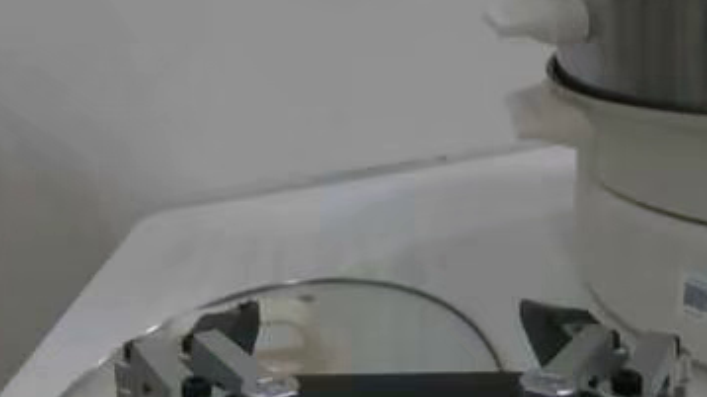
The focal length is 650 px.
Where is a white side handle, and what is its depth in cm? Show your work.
Pixel: (542, 16)
Edges: (496, 7), (589, 24)
Size in the image = √((589 - 496)² + (24 - 7)²) = 95 px
Physical size ≈ 5.3 cm
Distance from the camera = focal length · physical size / size in the image = 650 · 5.3 / 95 = 36.3 cm
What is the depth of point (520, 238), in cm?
52.5
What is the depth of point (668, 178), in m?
0.31
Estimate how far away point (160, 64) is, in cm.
68.3
